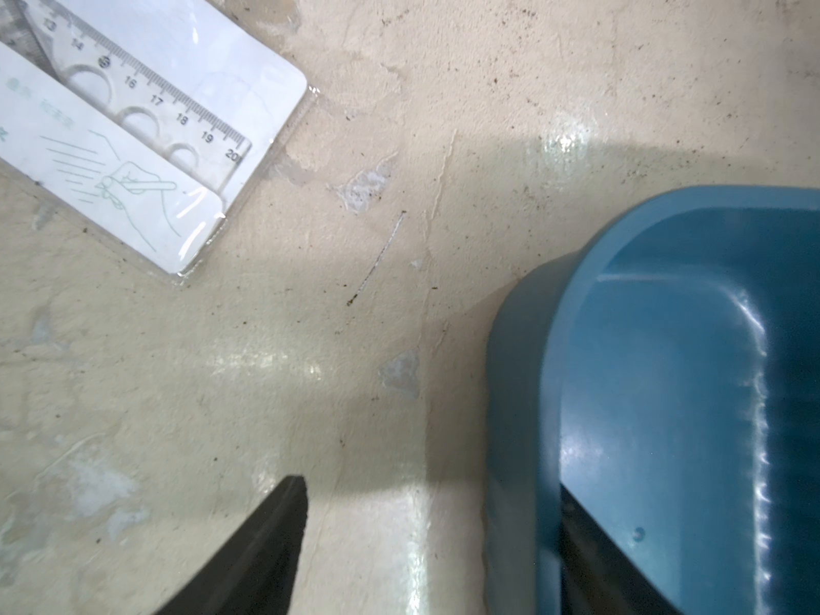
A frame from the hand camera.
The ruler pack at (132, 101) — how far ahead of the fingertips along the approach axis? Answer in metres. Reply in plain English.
Approximately 0.065 m.

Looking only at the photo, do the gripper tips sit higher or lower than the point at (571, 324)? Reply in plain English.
The gripper tips are lower in the photo.

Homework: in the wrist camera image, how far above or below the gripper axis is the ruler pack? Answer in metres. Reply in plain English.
Around 0.092 m up, I think.

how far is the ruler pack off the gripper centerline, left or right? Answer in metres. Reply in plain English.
0.096 m to the left, more or less.

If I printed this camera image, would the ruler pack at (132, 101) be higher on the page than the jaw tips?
Yes.

